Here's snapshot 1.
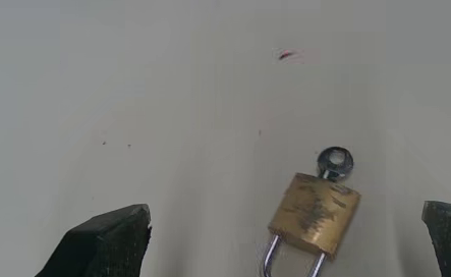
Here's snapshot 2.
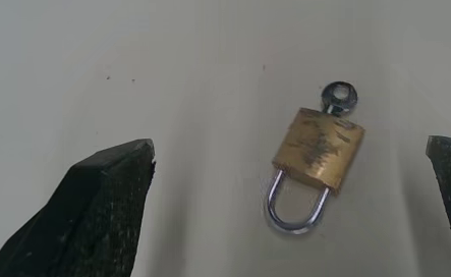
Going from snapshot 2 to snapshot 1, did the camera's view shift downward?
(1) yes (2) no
2
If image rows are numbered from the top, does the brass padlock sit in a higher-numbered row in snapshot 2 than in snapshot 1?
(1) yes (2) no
2
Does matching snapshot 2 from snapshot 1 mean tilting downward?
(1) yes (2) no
1
